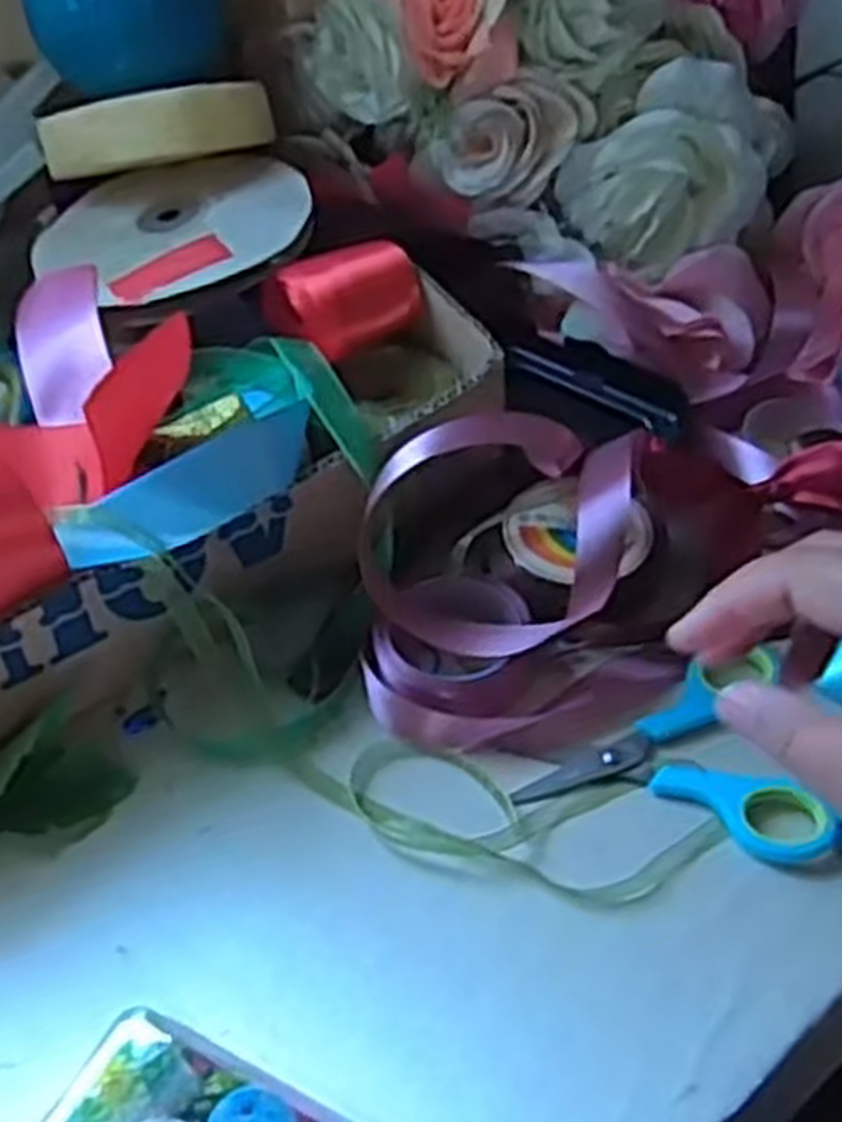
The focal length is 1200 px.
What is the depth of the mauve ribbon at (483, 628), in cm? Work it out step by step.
Endpoints: (523, 412), (525, 757)
Actual size ~ 12.5 cm
Apparent size = sqrt((525 - 523)**2 + (757 - 412)**2) = 345 px
Distance from the camera = focal length * actual size / apparent size = 1200 * 12.5 / 345 = 43.5 cm
